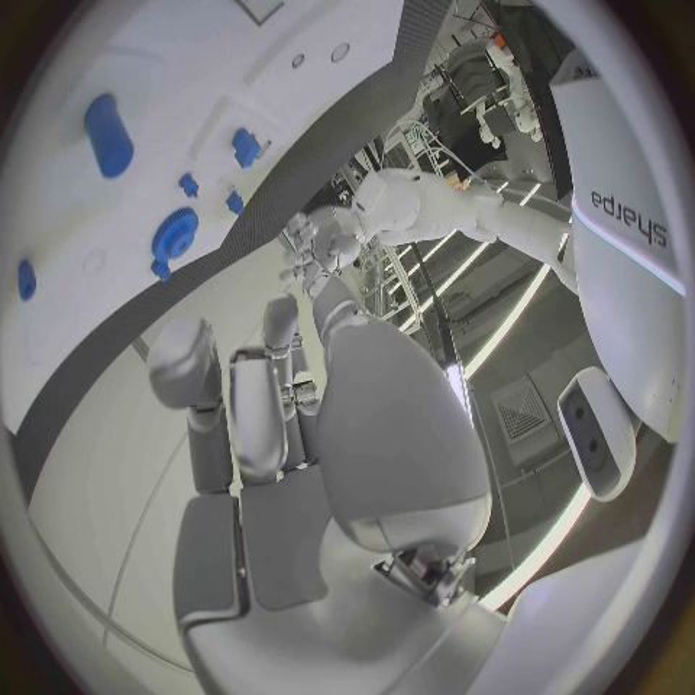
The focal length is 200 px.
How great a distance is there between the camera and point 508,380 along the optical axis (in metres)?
2.045

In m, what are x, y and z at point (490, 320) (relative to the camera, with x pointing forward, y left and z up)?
(2.645, -2.404, 0.353)

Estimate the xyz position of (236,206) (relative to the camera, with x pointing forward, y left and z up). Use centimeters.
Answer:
(21.9, 14.3, 15.5)

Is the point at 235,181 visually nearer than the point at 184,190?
No

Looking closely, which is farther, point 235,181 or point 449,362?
point 449,362

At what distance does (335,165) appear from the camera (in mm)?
461

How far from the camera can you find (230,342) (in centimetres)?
103.8

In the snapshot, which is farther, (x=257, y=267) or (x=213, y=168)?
(x=257, y=267)

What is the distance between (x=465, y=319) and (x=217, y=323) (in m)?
3.795

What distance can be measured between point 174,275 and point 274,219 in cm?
31.7

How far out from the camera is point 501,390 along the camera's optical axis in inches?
82.64

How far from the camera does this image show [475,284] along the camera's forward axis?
3.107m

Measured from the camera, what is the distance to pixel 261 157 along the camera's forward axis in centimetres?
18.5

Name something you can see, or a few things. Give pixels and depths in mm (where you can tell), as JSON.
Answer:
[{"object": "cylinder", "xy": [104, 133]}, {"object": "gear", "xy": [174, 233], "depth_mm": 150}]

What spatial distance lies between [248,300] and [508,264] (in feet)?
12.798

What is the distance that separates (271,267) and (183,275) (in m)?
1.042

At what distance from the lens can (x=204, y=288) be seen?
0.953 meters

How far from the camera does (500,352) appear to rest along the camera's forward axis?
224.2 cm
